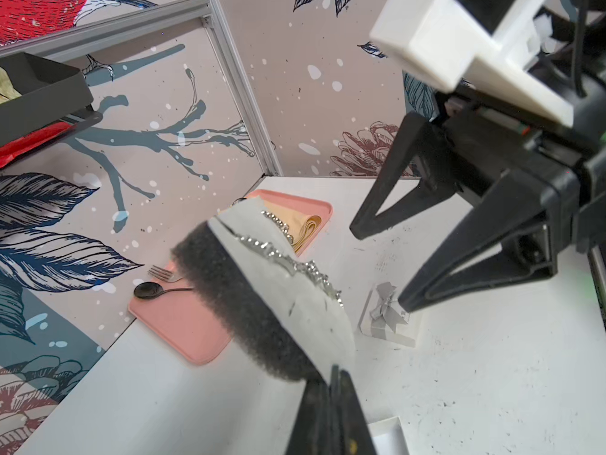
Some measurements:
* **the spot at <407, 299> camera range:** 0.15 m
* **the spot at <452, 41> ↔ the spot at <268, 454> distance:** 0.42 m
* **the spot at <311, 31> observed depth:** 0.64 m
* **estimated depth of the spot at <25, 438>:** 0.52 m
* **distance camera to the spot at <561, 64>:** 0.14 m
